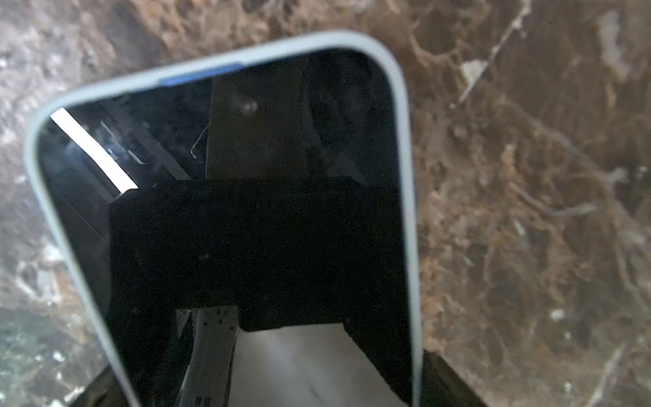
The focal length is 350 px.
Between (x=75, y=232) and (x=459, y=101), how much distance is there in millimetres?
94

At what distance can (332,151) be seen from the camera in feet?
0.266

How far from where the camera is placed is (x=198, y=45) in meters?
0.067

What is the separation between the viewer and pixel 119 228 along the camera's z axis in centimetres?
7.7

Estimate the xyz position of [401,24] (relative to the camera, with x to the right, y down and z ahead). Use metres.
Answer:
(0.016, -0.035, 0.074)

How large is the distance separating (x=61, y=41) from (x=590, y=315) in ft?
0.499

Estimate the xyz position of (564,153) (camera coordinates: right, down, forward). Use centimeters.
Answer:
(5.7, -1.2, 9.3)

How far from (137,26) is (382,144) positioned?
0.058m

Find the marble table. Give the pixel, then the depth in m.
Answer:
(585, 139), 0.092 m

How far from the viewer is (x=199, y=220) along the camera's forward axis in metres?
0.080

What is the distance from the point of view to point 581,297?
0.366ft

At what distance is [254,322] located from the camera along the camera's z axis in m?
0.092

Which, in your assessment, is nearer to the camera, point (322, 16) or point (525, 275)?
point (322, 16)

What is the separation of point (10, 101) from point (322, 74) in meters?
0.067

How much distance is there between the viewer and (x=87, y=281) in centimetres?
8.0

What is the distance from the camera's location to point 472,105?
0.274 feet
